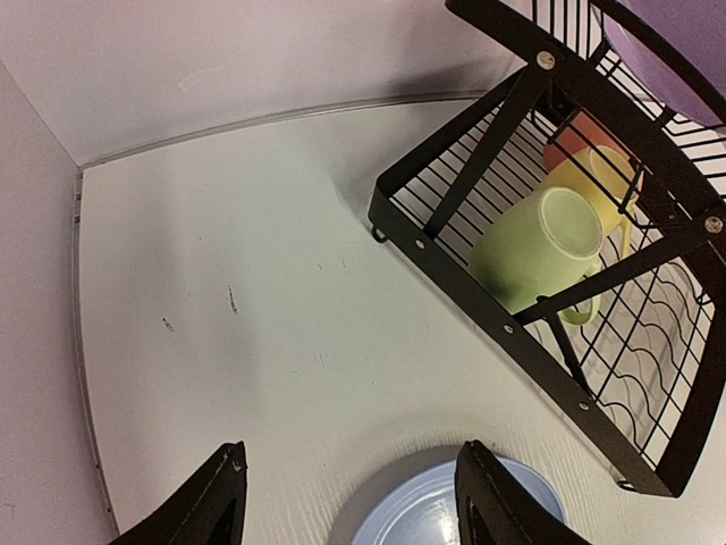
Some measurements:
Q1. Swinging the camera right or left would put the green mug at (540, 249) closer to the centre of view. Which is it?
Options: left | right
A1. right

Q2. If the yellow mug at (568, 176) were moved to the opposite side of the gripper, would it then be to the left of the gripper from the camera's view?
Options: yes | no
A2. yes

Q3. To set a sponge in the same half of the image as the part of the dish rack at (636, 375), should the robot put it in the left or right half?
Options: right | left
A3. right

